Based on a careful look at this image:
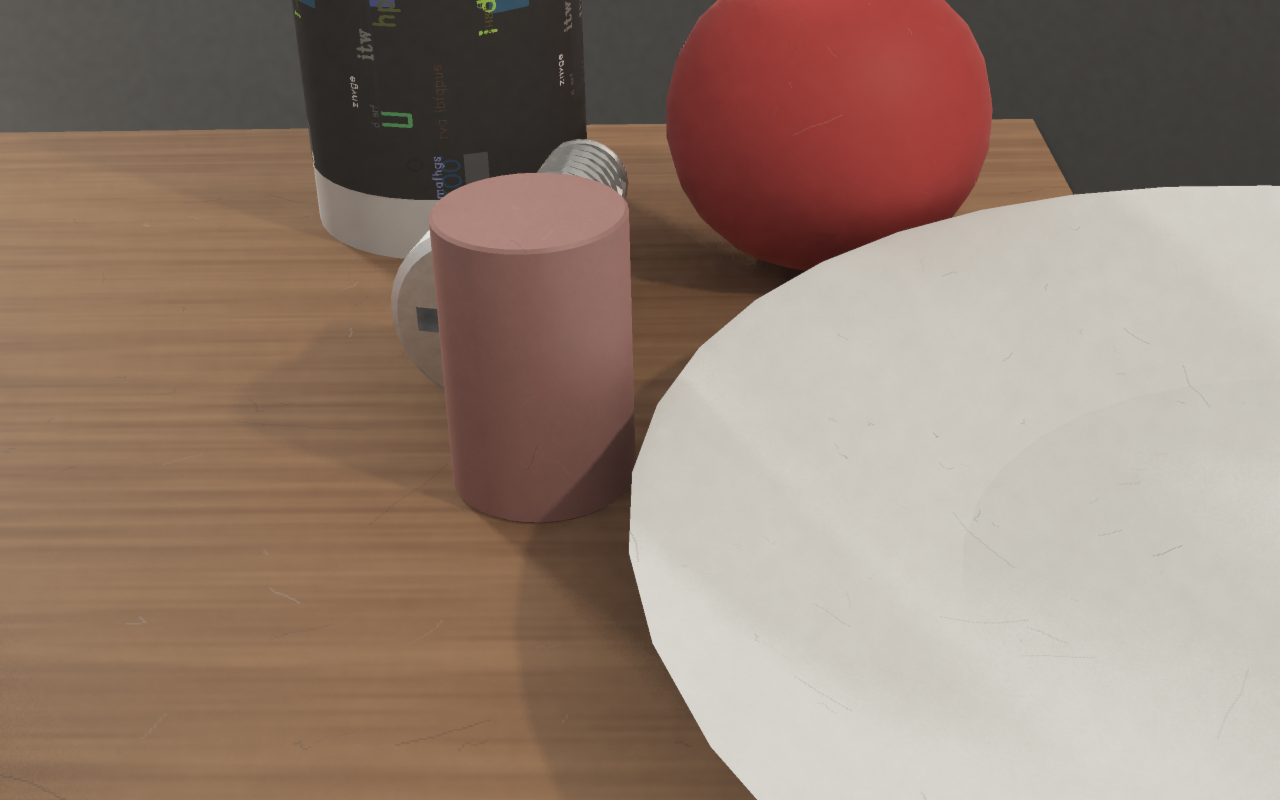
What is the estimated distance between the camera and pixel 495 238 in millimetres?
260

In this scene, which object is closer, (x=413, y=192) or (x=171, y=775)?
(x=171, y=775)

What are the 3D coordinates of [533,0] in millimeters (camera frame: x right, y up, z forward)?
(-23, 87, 356)

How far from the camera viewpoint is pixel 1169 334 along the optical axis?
319 mm

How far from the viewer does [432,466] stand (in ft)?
0.979

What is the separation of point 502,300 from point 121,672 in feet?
0.268

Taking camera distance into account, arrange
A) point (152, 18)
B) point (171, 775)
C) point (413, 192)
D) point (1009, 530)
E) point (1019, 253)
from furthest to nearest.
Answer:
point (152, 18)
point (413, 192)
point (1019, 253)
point (1009, 530)
point (171, 775)

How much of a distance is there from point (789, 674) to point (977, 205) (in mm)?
205

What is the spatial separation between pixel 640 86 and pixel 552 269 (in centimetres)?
23.6

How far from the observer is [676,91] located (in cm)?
34.8

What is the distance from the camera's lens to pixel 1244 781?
0.714 feet

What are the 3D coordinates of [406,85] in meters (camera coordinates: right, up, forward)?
(-0.051, 0.068, 0.355)

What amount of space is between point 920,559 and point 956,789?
0.058 m

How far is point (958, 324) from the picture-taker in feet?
1.027

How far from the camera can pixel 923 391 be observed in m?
0.297

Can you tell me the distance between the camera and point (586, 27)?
53.3 centimetres

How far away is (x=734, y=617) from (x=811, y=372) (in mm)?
75

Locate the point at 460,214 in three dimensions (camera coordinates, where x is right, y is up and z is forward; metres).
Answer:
(-0.030, 0.031, 0.268)

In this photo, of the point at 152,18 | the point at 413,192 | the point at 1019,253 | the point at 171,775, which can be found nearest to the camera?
the point at 171,775

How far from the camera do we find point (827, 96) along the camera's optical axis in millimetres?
324

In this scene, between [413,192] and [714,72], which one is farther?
[413,192]

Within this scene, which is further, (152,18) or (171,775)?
(152,18)
